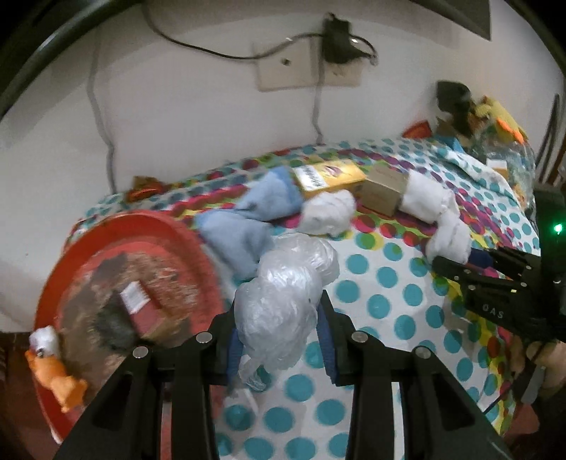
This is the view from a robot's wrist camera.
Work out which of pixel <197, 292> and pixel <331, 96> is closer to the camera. pixel <197, 292>
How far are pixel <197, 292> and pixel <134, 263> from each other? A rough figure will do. 0.11 meters
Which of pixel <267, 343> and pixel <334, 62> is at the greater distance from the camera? pixel <334, 62>
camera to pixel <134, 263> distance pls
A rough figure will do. 0.23 meters
